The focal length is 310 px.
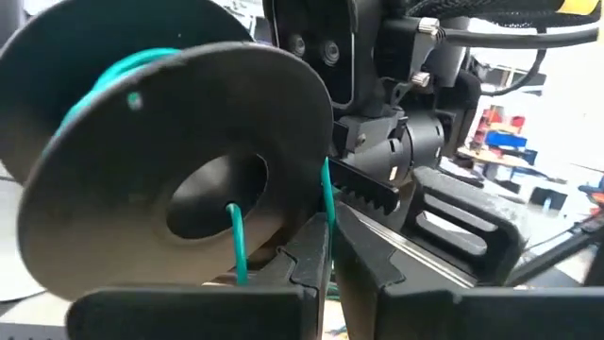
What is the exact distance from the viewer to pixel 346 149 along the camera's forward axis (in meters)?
0.128

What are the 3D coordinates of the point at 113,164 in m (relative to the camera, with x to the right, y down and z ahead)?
(-0.044, -0.002, 0.070)

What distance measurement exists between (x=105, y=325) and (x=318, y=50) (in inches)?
4.34

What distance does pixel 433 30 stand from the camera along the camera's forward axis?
0.122m

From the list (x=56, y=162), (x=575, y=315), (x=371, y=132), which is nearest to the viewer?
(x=575, y=315)

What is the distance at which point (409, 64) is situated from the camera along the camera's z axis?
124mm

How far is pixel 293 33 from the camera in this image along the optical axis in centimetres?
12.3

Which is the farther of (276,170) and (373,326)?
(276,170)

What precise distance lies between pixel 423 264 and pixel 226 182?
0.057 meters

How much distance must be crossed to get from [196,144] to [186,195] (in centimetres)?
1.8

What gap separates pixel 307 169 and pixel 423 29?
0.248 feet

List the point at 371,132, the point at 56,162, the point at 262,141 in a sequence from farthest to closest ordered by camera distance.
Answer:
the point at 371,132 → the point at 262,141 → the point at 56,162

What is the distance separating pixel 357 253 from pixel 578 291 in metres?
0.045

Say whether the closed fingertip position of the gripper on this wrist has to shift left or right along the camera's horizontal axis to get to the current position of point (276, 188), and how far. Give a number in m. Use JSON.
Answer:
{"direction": "left", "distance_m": 0.019}

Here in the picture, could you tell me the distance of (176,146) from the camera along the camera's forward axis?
76 mm

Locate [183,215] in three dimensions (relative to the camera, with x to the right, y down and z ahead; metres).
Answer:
(-0.036, 0.013, 0.090)

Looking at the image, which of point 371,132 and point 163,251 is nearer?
point 163,251

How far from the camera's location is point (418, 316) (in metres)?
0.047

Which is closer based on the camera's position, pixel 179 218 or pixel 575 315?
pixel 575 315

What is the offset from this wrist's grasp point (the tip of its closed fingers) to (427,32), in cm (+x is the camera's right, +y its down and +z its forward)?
(4.0, -7.6, 1.3)

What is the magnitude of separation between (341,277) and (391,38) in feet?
0.299

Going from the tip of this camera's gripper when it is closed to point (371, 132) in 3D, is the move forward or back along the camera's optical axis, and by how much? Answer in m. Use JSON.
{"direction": "forward", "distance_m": 0.033}

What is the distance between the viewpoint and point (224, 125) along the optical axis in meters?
0.080

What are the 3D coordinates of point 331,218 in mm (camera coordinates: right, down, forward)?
(9, 15, 98)

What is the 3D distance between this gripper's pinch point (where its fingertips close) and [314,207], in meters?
0.011

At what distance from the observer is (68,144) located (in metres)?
0.061

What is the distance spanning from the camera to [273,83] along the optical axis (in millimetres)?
79
